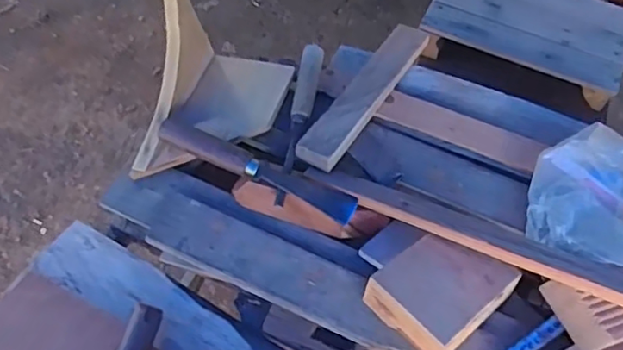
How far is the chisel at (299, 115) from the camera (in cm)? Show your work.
Endpoints: (315, 44), (279, 205)
True size ≈ 21.4 cm
Size in the image = √((315 − 279)² + (205 − 44)²) = 165 px
Focal length ≈ 590 px
Depth = focal length × true size ÷ size in the image = 590 × 21.4 ÷ 165 = 76.5 cm
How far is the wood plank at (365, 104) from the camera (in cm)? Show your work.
Endpoints: (416, 28), (309, 163)
True size ≈ 23.2 cm
Size in the image = √((416 − 309)² + (163 − 28)²) = 172 px
Depth = focal length × true size ÷ size in the image = 590 × 23.2 ÷ 172 = 79.6 cm
